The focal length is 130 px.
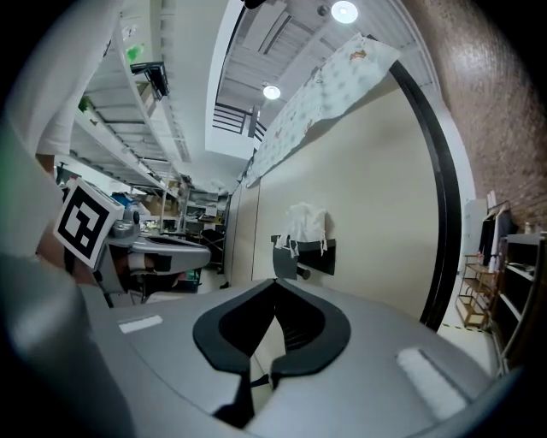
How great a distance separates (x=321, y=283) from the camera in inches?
12.64

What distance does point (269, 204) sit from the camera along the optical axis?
0.724m

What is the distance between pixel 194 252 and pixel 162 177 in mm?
2471

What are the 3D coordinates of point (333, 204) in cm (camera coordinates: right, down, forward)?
(16.2, -2.9, 32.6)

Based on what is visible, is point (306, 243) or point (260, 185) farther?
point (260, 185)

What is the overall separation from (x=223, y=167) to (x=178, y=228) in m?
1.901

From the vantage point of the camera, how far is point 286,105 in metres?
0.661

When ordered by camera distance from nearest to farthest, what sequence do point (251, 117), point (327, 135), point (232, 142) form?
point (327, 135), point (232, 142), point (251, 117)

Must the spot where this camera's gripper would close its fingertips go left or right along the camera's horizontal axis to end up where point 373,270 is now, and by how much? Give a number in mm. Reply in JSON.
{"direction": "right", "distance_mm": 206}

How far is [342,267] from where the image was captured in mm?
275

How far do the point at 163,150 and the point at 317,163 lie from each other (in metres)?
1.896

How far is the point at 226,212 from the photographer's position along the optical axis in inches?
105.99

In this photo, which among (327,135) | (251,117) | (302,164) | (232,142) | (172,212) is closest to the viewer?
(327,135)

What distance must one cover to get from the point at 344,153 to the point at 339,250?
255 millimetres

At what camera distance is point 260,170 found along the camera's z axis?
3.018 feet

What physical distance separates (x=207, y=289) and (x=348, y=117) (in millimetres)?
2340

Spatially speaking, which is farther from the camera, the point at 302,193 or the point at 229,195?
the point at 229,195

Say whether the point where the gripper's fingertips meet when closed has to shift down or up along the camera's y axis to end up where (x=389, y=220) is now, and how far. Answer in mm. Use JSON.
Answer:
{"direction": "up", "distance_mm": 43}

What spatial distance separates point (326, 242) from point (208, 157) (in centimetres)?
339.7

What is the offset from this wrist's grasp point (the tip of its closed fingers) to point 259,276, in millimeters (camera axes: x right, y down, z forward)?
(-77, 324, 631)

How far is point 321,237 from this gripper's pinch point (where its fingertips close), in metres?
0.219

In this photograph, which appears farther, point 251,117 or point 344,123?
point 251,117

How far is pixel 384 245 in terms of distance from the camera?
19.7 cm

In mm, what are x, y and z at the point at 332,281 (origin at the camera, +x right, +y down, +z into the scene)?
(151, 170, 293)

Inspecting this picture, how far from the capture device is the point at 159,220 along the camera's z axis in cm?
154.0

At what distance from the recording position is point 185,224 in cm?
321.2

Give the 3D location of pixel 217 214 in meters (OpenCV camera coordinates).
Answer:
(-1.594, -0.018, 3.514)
